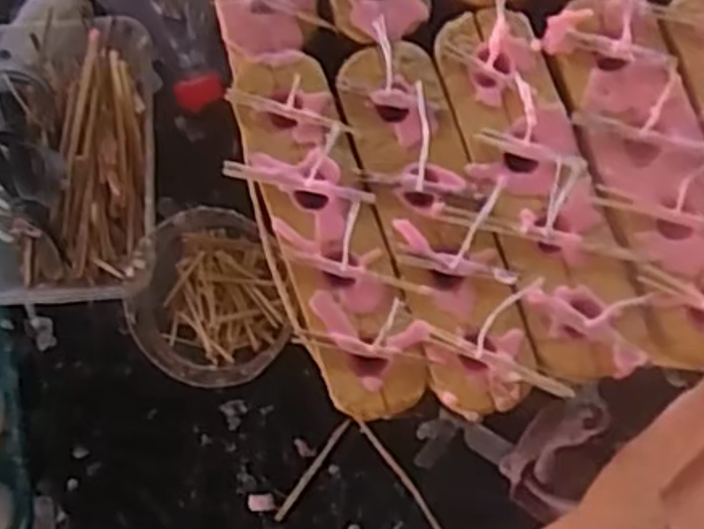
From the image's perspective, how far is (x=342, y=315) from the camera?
1.269 ft

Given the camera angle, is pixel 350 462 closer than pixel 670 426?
No

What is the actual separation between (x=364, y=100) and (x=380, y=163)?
2.8 cm

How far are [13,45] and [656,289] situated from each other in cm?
40.2

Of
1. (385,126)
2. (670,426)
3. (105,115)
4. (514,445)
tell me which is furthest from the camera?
(514,445)

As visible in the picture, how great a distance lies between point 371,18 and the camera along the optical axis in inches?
15.39

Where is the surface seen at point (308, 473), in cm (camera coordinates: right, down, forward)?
(-2.9, 13.7, 58.9)

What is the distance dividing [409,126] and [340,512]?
29.9 cm

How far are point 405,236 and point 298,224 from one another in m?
0.05

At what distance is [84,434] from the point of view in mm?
594

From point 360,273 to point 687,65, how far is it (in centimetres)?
16.0

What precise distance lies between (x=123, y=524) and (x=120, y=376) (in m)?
0.10

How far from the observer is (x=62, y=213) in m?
0.54

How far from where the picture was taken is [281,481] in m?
0.59

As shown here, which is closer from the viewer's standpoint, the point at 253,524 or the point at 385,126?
the point at 385,126

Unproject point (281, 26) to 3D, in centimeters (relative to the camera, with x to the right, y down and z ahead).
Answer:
(-3.1, -10.4, 39.3)

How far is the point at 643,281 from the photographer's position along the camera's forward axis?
38.6cm

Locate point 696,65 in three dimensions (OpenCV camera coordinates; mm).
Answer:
(142, -82, 389)

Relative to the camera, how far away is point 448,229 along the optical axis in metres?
0.39

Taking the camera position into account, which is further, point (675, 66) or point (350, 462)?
point (350, 462)

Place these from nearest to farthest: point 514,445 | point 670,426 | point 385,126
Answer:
point 670,426, point 385,126, point 514,445

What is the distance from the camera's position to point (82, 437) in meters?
0.59

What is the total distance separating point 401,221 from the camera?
38.9 centimetres
